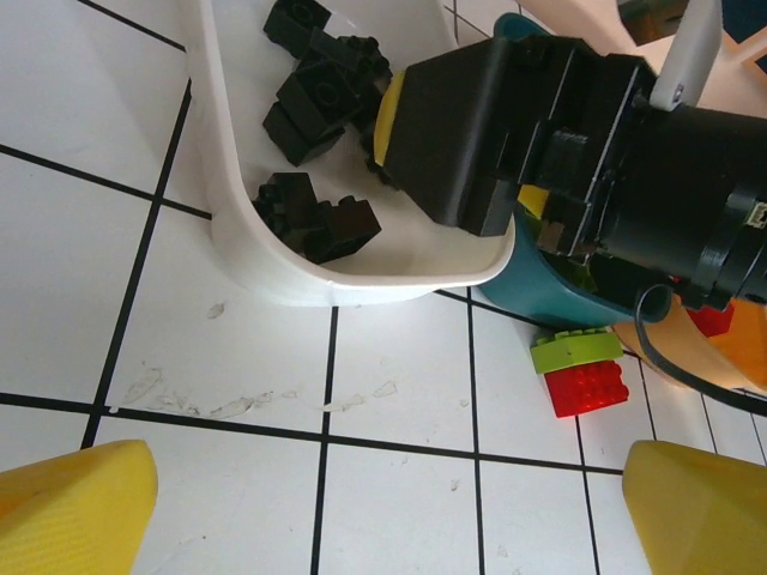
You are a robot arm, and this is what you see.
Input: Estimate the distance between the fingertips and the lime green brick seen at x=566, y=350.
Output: 0.252 meters
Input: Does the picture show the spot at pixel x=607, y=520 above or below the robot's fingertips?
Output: below
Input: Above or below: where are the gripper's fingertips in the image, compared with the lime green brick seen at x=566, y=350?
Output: below
